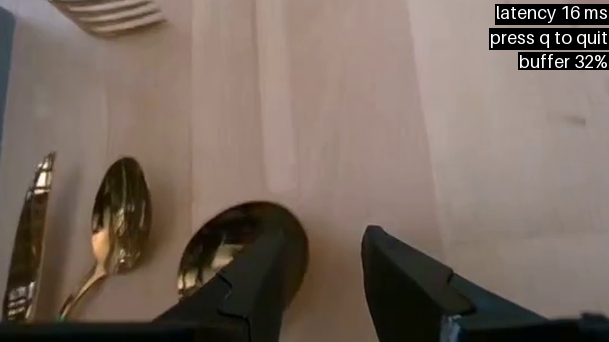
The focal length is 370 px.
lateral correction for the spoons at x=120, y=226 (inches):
3.0 left
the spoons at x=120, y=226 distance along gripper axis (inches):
1.4
